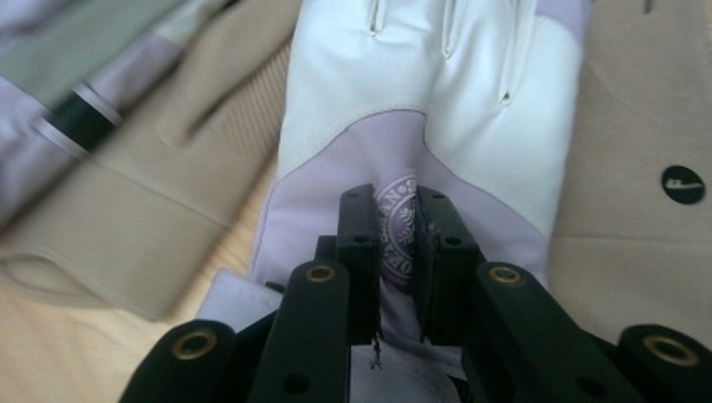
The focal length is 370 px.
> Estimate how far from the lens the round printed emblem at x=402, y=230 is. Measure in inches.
approximately 3.8 inches
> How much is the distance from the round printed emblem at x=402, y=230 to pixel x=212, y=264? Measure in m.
approximately 0.089 meters
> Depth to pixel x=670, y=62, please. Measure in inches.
approximately 6.6 inches
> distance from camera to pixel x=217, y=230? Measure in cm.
approximately 15.4 centimeters
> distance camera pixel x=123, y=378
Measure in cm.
approximately 13.4 centimeters
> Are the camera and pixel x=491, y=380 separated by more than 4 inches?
no
